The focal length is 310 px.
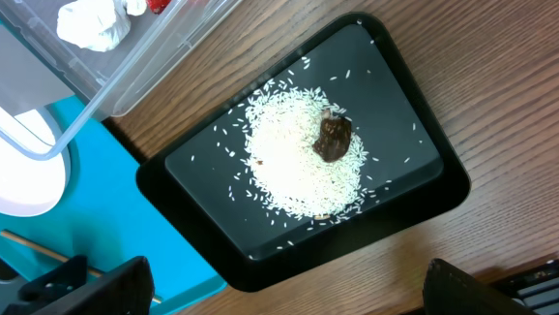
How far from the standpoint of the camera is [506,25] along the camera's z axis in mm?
238

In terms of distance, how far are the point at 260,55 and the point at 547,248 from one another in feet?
1.137

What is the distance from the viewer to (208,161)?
0.338 metres

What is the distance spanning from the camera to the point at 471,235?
32.2 cm

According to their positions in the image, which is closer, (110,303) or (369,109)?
(110,303)

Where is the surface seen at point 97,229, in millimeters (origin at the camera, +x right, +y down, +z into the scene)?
(-239, 94, 414)

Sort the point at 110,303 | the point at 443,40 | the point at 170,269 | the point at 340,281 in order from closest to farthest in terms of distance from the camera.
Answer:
the point at 110,303, the point at 443,40, the point at 340,281, the point at 170,269

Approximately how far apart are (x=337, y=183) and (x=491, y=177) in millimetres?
146

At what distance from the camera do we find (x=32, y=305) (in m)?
0.340

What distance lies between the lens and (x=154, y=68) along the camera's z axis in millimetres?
298

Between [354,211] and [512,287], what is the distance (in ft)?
0.629

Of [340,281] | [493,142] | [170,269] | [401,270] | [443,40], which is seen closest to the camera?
[443,40]

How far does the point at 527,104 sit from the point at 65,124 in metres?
0.457

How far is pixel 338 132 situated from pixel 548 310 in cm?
29.9

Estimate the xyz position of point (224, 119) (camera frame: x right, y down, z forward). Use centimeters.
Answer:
(-5.4, -3.7, 31.3)

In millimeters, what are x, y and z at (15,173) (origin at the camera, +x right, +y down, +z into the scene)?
(-319, 19, 383)

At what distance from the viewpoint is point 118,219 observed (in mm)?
400

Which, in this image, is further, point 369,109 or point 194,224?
point 194,224

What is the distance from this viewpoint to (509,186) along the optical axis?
0.292m

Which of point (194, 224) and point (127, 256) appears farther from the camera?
point (127, 256)

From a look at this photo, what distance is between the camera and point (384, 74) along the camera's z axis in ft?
0.878

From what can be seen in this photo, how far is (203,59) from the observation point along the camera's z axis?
29.3 centimetres

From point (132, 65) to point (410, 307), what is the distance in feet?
1.217
